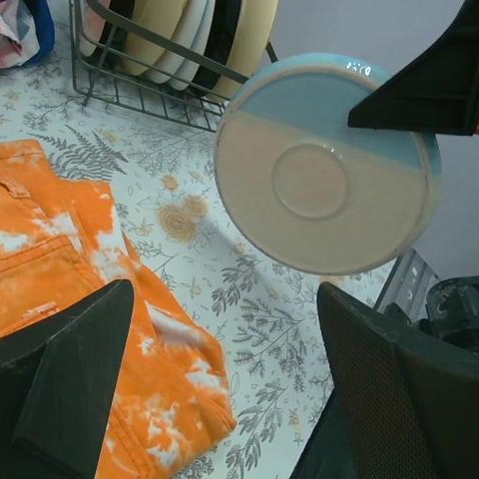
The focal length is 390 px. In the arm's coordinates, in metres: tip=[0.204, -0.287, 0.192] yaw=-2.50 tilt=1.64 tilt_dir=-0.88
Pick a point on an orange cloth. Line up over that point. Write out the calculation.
Orange cloth: at (15, 239)
Where the gripper would land: (75, 422)
Error right in the picture ~ -0.079 m
Error up in the picture ~ 0.085 m
Picture right, in the arm's axes = (cos(yaw), sin(yaw)) = (cos(-2.50), sin(-2.50)) = (-0.801, -0.598)
Picture up, in the arm's axes = (-sin(yaw), cos(yaw)) = (0.598, -0.801)
Move = error right * picture right + error up * picture up = -0.079 * (-0.801, -0.598) + 0.085 * (0.598, -0.801) = (0.114, -0.021) m
New position = tip + move = (0.204, -0.287) + (0.114, -0.021) = (0.318, -0.308) m
Length of the move = sqrt(0.114**2 + (-0.021)**2) = 0.116 m
Lined up before the move (within 0.02 m)? 0.116 >= 0.02, so no
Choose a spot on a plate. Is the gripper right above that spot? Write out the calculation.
Plate: at (329, 197)
Where the gripper would land: (75, 422)
Error right in the picture ~ 0.130 m
Error up in the picture ~ 0.176 m
Picture right, in the arm's axes = (cos(yaw), sin(yaw)) = (cos(-2.50), sin(-2.50)) = (-0.801, -0.598)
Picture up, in the arm's axes = (-sin(yaw), cos(yaw)) = (0.598, -0.801)
Move = error right * picture right + error up * picture up = 0.130 * (-0.801, -0.598) + 0.176 * (0.598, -0.801) = (0.001, -0.219) m
New position = tip + move = (0.204, -0.287) + (0.001, -0.219) = (0.205, -0.506) m
Length of the move = sqrt(0.001**2 + (-0.219)**2) = 0.219 m
Lined up (within 0.02 m)? 0.219 >= 0.02, so no
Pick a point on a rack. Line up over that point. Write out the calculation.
Rack: at (164, 107)
Where the gripper would land: (75, 422)
Error right in the picture ~ -0.003 m
Error up in the picture ~ 0.359 m
Picture right, in the arm's axes = (cos(yaw), sin(yaw)) = (cos(-2.50), sin(-2.50)) = (-0.801, -0.598)
Picture up, in the arm's axes = (-sin(yaw), cos(yaw)) = (0.598, -0.801)
Move = error right * picture right + error up * picture up = -0.003 * (-0.801, -0.598) + 0.359 * (0.598, -0.801) = (0.217, -0.286) m
New position = tip + move = (0.204, -0.287) + (0.217, -0.286) = (0.421, -0.573) m
Length of the move = sqrt(0.217**2 + (-0.286)**2) = 0.359 m
Lined up before the move (within 0.02 m)? 0.359 >= 0.02, so no
